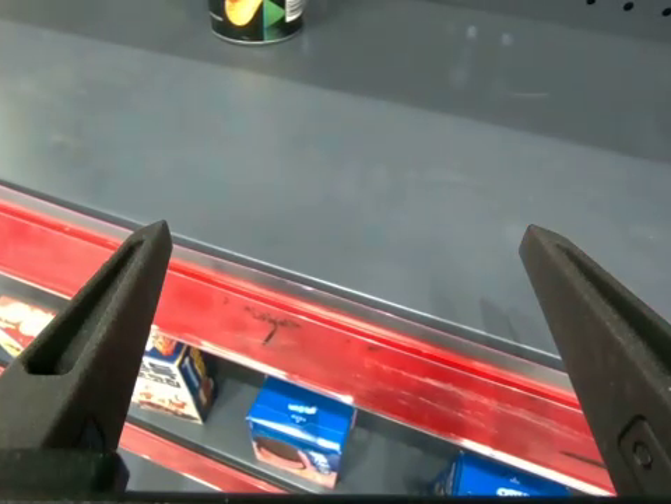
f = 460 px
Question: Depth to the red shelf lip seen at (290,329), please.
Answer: It's about 178 mm away.

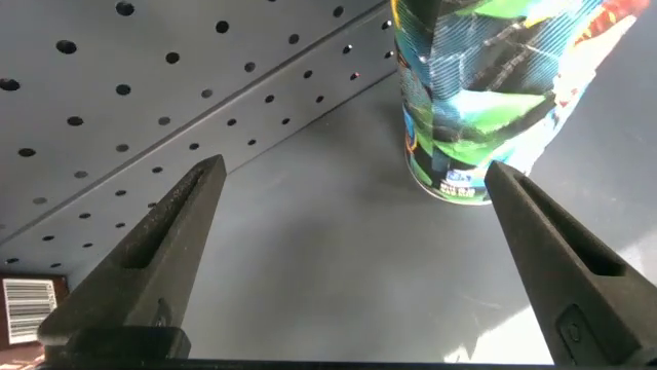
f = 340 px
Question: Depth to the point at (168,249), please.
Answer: It's about 84 mm away.

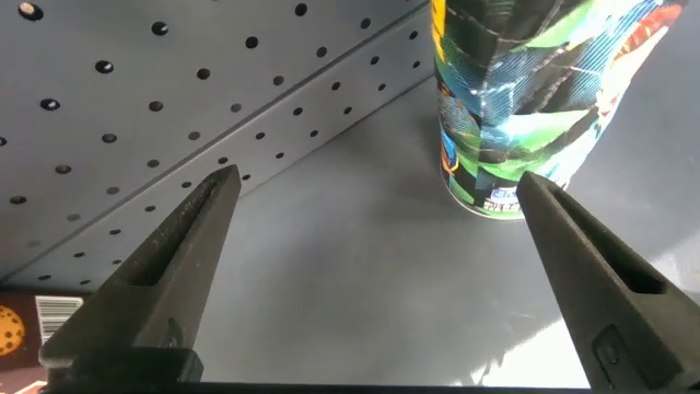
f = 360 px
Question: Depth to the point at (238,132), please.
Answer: It's about 189 mm away.

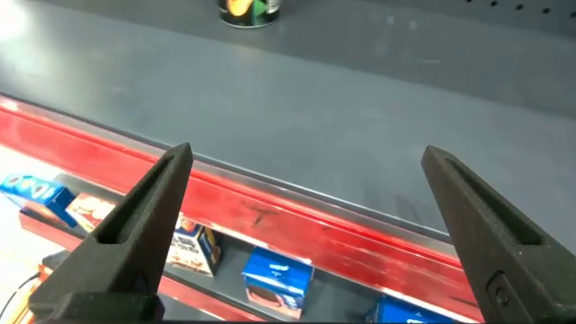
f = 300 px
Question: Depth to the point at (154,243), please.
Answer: It's about 86 mm away.

